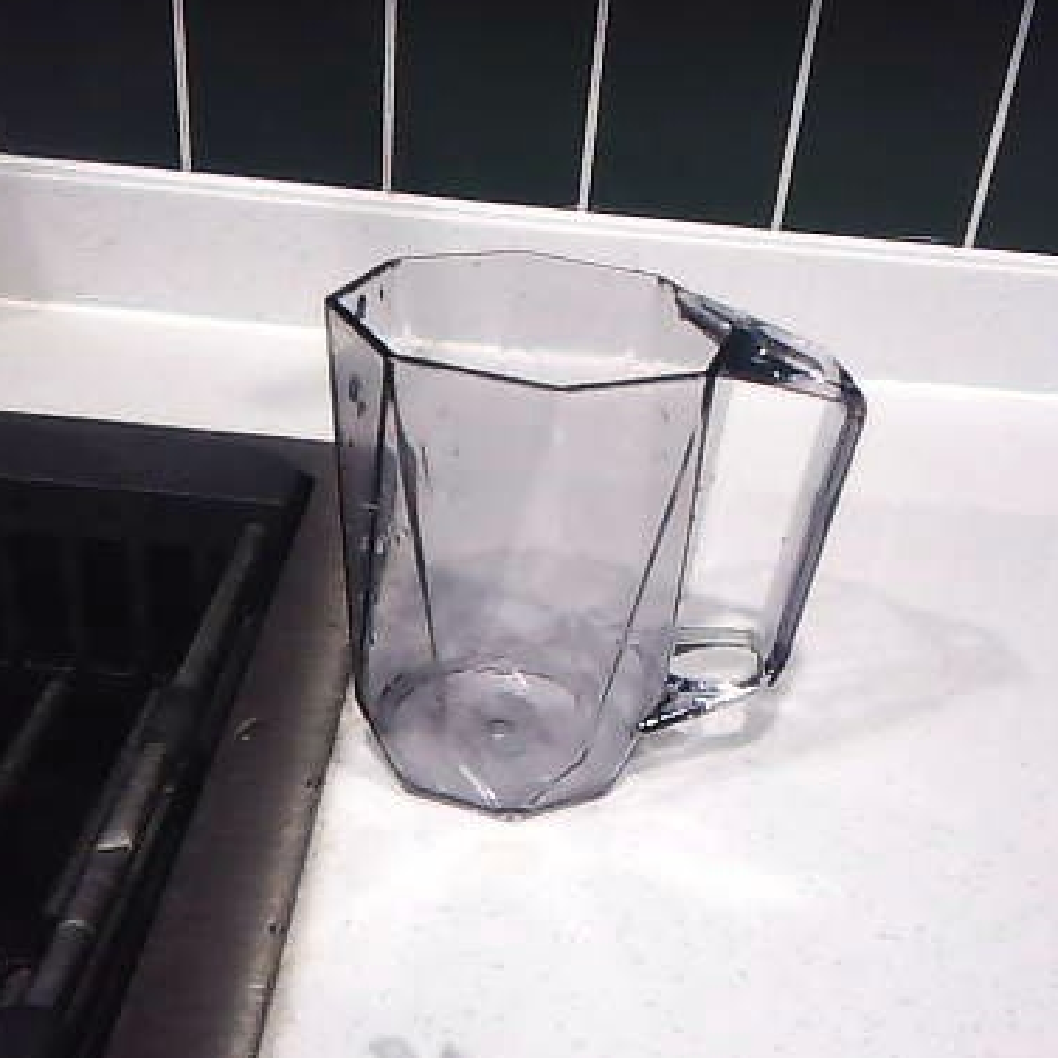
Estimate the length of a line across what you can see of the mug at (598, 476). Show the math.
Physical span: about 11.2 cm
Edge pixels: (591, 265), (609, 785)
Span in pixels = sqrt((609 - 591)^2 + (785 - 265)^2) = 520 px
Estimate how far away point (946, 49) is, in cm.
47.5
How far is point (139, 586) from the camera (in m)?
0.394
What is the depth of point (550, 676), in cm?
25.7
